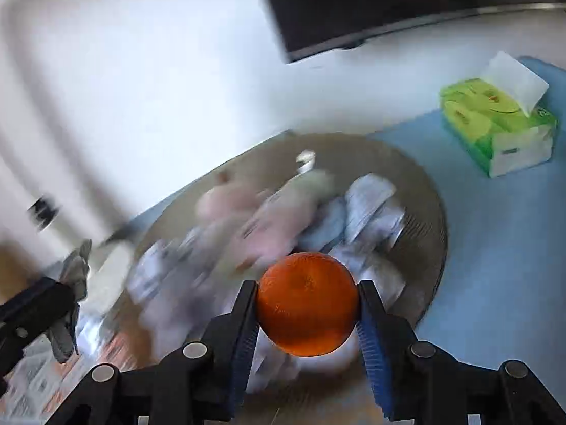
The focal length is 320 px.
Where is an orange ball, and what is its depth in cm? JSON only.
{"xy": [307, 293], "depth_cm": 10.0}
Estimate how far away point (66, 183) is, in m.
0.367
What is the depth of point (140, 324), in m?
0.198
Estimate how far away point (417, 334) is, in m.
0.198
